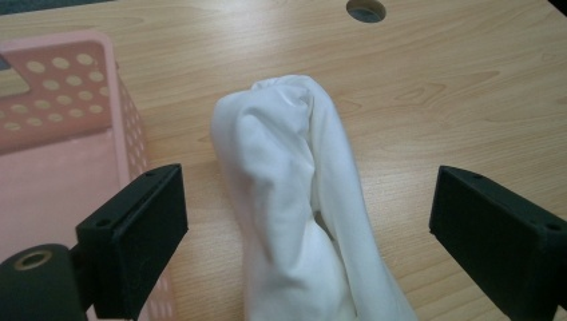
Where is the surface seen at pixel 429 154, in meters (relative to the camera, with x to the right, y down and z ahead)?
(0.133, -0.006, 0.264)

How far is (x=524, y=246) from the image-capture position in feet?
0.207

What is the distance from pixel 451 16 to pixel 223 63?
289 mm

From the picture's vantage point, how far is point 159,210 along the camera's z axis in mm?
79

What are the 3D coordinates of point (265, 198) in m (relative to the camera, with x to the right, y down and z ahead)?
(-0.009, 0.020, 0.150)

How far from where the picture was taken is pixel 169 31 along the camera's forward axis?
311 mm

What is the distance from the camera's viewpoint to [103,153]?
239 millimetres

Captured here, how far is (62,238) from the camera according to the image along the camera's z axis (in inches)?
8.17

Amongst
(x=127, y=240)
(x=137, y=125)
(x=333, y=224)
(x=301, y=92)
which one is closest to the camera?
(x=127, y=240)

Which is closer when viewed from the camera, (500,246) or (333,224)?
(500,246)

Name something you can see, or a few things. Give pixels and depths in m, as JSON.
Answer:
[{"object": "cloth", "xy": [294, 201], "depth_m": 0.150}]

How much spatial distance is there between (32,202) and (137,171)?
10.3 cm

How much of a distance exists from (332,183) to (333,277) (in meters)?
0.049

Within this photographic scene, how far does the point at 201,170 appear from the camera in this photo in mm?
241

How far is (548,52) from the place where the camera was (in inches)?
13.41

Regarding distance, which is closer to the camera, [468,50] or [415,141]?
[415,141]

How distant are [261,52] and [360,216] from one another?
0.221 metres

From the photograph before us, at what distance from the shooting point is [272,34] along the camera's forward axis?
0.320 m
